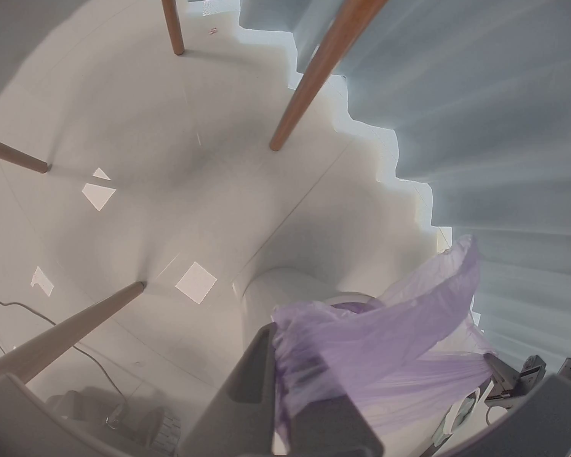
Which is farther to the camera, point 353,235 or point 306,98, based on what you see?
point 353,235

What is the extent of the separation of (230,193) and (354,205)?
0.30 meters

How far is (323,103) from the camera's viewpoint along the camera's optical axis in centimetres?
44.4

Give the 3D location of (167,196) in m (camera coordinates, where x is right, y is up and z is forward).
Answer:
(-0.241, 0.064, 0.358)

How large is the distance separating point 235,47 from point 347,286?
678mm

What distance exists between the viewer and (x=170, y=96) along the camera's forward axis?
13.57 inches

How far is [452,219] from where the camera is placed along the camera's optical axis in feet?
1.52

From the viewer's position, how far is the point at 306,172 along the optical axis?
0.44m

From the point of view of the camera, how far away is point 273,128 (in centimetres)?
41.2

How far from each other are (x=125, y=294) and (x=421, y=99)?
2.143 feet

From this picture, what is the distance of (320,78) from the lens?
0.597 feet

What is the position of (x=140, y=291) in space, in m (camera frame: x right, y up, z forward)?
(-0.285, -0.126, 0.321)

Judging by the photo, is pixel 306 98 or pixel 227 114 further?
pixel 227 114

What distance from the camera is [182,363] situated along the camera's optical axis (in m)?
0.36

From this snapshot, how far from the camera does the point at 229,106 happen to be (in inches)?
15.09

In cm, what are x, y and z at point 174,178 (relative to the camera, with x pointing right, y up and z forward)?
(-22.7, 10.2, 36.1)

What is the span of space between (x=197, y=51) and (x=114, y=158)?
32.8 cm

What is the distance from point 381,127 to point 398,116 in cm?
7.5

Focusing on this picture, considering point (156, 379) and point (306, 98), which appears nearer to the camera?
point (306, 98)

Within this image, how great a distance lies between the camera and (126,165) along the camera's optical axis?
32.8 cm

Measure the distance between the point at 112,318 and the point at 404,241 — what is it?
77.5 cm
